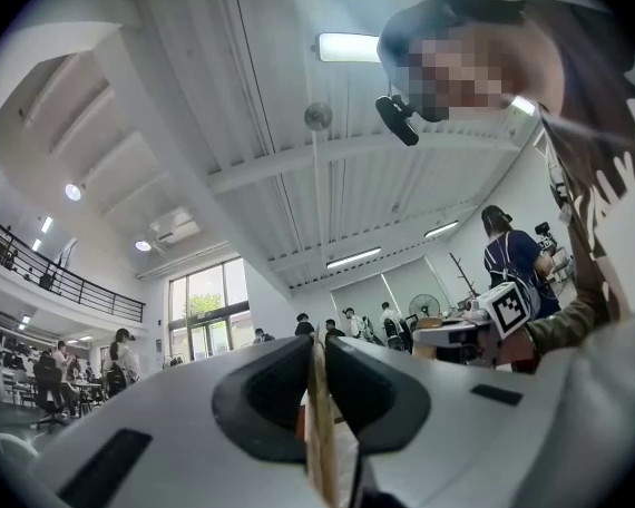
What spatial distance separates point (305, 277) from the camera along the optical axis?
14.787ft

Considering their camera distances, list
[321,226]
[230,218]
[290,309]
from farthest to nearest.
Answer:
[290,309] → [321,226] → [230,218]

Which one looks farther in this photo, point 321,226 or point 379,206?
point 379,206

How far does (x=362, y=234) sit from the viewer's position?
333.0 cm

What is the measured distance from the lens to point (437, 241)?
17.889 ft

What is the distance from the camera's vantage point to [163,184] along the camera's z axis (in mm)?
3748

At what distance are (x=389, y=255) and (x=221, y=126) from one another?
210.75 inches

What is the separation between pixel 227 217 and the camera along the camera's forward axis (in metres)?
1.620

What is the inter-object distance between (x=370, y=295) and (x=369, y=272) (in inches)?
28.24

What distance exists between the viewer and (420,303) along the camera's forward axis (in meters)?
3.819

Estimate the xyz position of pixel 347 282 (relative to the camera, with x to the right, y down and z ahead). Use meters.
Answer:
(0.886, 0.852, 4.964)

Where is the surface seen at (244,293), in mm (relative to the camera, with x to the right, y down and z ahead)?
(-2401, 1305, 5200)

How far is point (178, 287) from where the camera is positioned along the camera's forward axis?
5330 millimetres

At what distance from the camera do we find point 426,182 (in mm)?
2515

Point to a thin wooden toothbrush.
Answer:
(319,428)

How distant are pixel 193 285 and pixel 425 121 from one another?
7595mm

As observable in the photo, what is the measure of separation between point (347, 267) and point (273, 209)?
3.335 meters

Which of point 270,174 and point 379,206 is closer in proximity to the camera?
point 270,174
